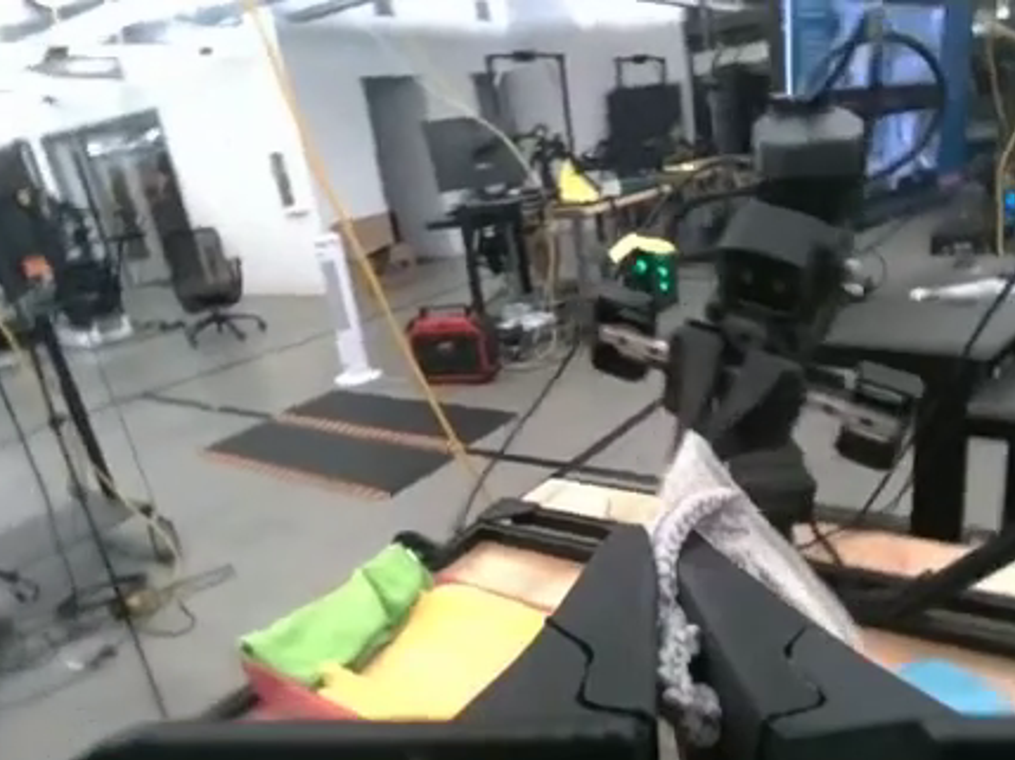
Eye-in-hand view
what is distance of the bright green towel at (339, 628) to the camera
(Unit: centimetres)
~72.1 cm
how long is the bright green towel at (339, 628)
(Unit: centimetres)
~16.6 cm
